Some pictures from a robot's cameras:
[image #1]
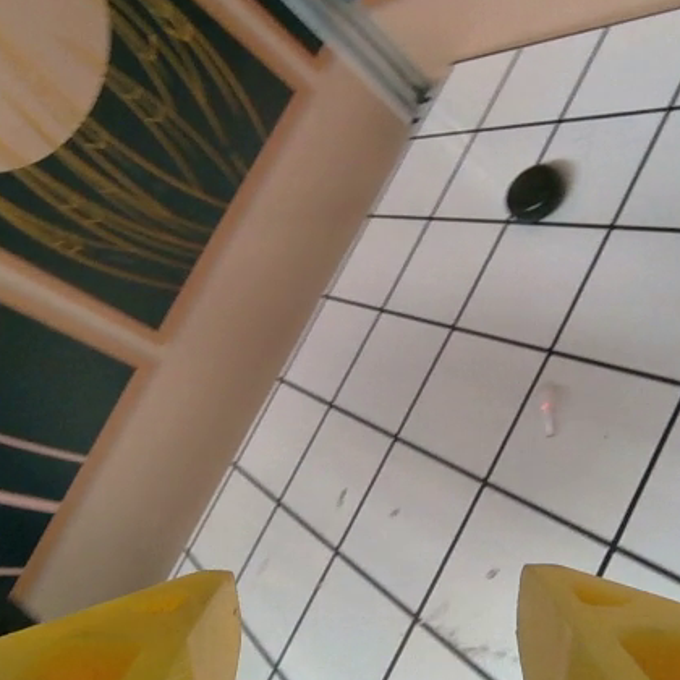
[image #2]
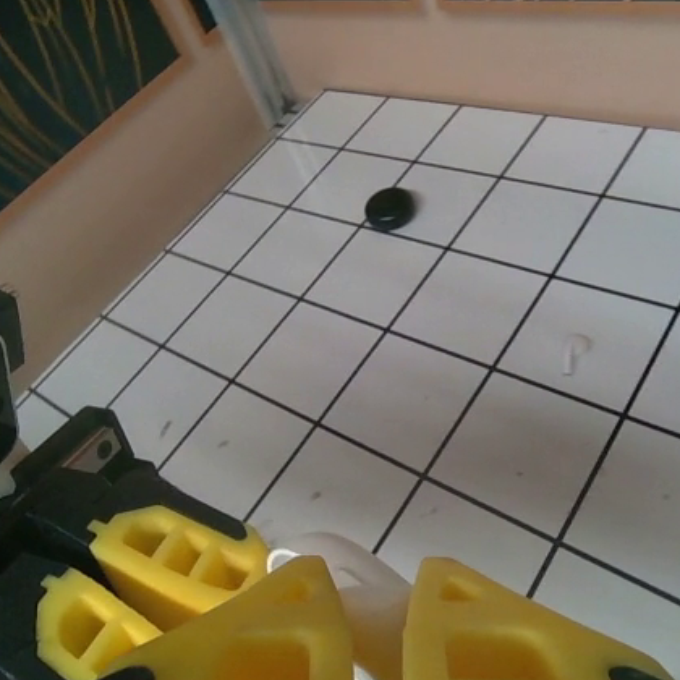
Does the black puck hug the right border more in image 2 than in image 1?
no
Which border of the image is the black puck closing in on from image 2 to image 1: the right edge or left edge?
right edge
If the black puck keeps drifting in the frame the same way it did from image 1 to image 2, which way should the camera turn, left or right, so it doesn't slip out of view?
left
